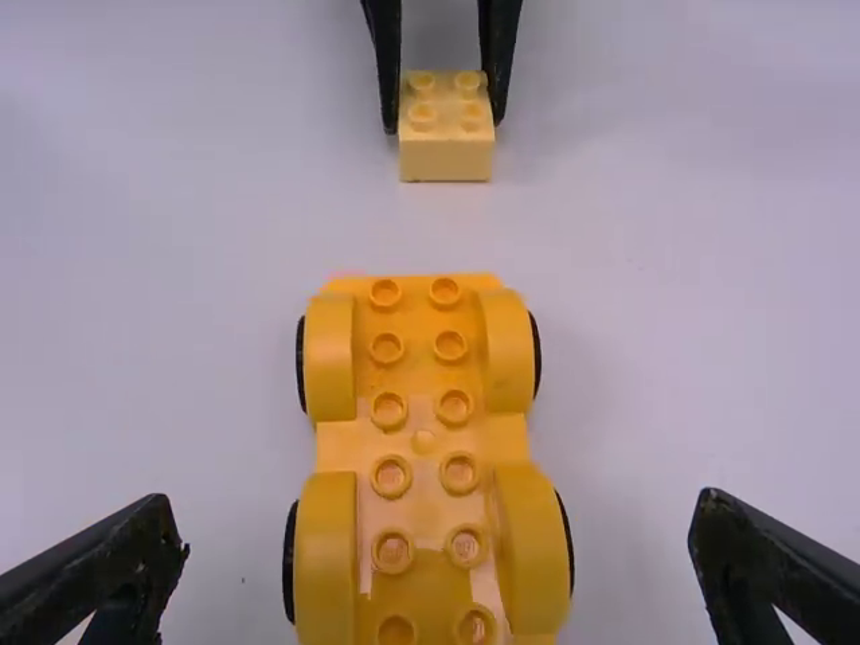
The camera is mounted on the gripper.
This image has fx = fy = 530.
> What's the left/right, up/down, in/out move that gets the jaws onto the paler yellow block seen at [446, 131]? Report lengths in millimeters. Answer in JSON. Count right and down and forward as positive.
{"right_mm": 4, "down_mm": -55, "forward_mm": 116}
